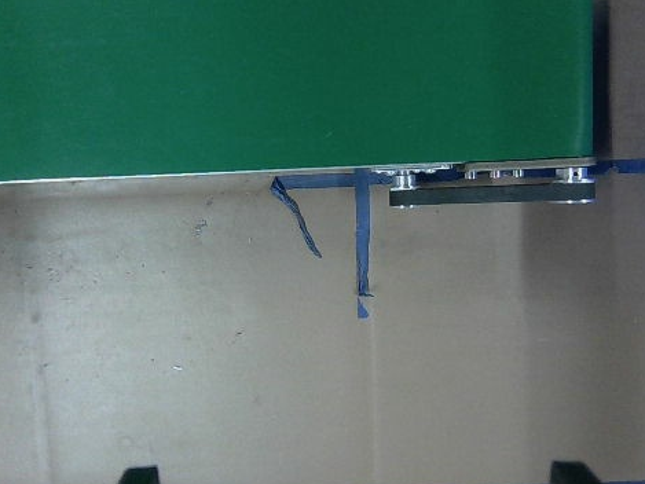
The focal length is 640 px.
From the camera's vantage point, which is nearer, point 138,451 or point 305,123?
point 305,123

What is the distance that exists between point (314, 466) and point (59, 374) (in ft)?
0.67

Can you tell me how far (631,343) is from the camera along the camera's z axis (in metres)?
0.47

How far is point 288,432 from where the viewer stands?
0.48 m

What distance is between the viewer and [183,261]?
0.47 meters

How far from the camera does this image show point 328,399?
47.7 cm

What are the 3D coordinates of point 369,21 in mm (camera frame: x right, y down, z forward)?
(28, -132, 386)

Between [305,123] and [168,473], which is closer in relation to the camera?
[305,123]

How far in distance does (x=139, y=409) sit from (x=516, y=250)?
0.992 feet

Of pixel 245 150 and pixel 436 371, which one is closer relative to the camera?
pixel 245 150

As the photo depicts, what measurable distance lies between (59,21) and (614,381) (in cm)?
45.3

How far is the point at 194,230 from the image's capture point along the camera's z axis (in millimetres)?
465

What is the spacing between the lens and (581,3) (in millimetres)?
386

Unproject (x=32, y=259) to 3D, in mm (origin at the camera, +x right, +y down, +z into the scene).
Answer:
(-214, 13, 465)

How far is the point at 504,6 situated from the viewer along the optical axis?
15.19 inches

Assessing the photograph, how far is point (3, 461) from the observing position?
18.86 inches

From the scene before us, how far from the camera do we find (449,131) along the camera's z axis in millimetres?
391

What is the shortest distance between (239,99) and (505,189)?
17.2cm

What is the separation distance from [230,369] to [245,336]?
2.8 cm

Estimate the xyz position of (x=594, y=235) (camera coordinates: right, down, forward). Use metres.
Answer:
(0.196, -0.004, 0.467)

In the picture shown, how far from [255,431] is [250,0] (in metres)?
0.30
